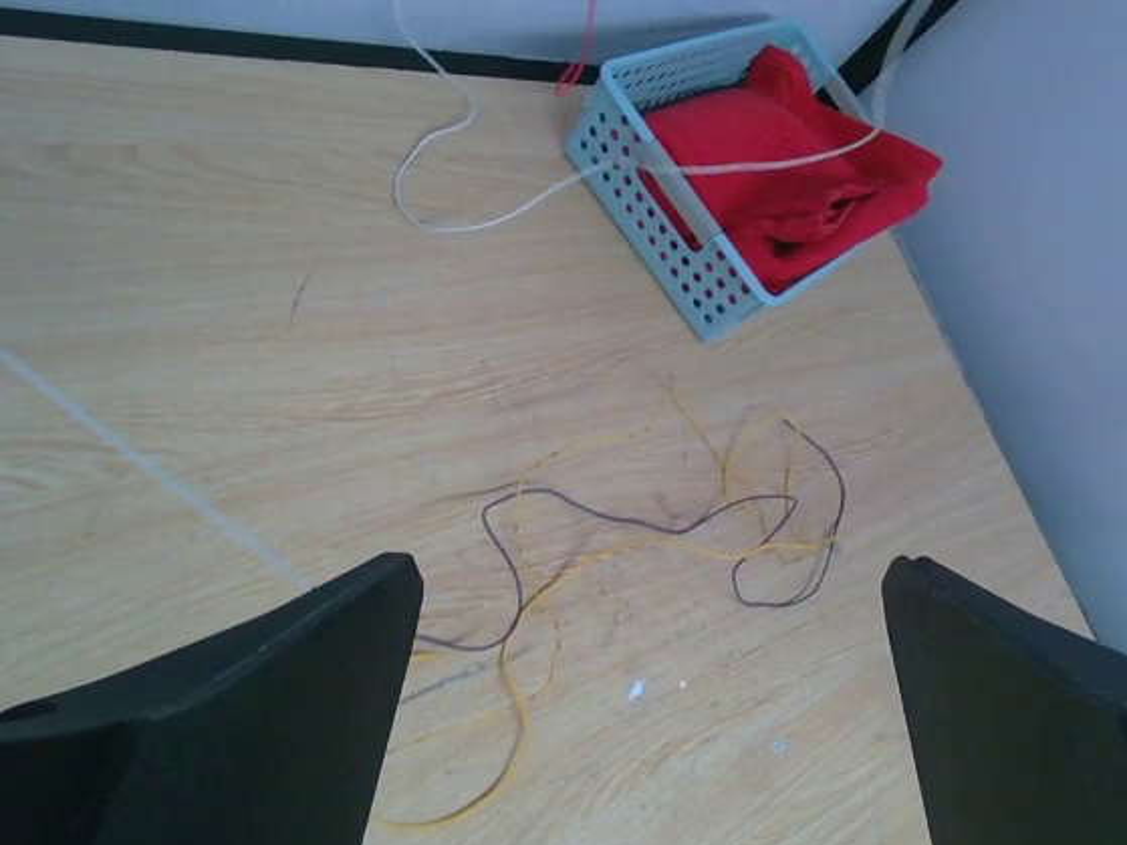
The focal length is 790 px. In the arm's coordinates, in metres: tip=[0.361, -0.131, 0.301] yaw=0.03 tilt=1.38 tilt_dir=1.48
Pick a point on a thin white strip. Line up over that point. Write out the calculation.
Thin white strip: pixel (150, 464)
Going straight down, the gripper lands at: (306, 761)
Gap right in the image: about -0.098 m
Gap up in the image: about 0.129 m
Image right, in the arm's axes = (cos(yaw), sin(yaw)) = (cos(0.03), sin(0.03)) = (1.000, 0.030)
Image up, in the arm's axes = (-sin(yaw), cos(yaw)) = (-0.030, 1.000)
Move = gap right * image right + gap up * image up = -0.098 * (1.000, 0.030) + 0.129 * (-0.030, 1.000) = (-0.102, 0.126) m
Goal = tip + move = (0.361, -0.131) + (-0.102, 0.126) = (0.259, -0.005) m
Distance to move = sqrt((-0.102)^2 + 0.126^2) = 0.162 m
Lined up before the move (within 0.02 m)? 0.162 >= 0.02, so no
